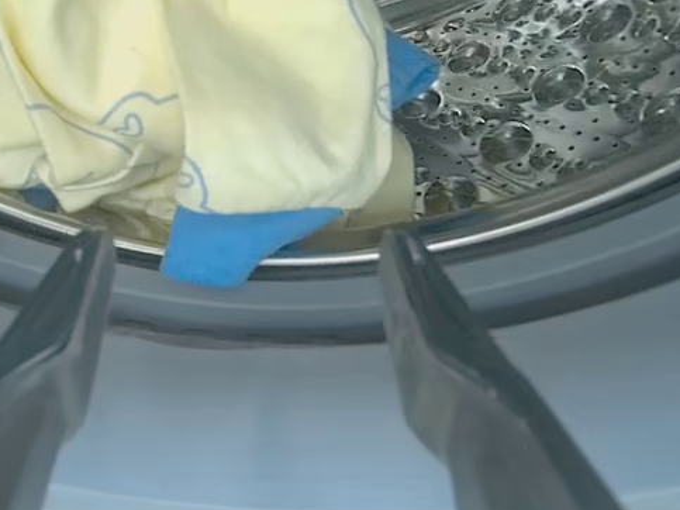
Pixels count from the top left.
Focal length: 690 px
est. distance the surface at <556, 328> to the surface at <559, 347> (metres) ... 0.005
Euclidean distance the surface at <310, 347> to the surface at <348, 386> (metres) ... 0.015
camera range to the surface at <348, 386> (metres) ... 0.199
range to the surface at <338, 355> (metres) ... 0.204
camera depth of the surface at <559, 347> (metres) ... 0.181
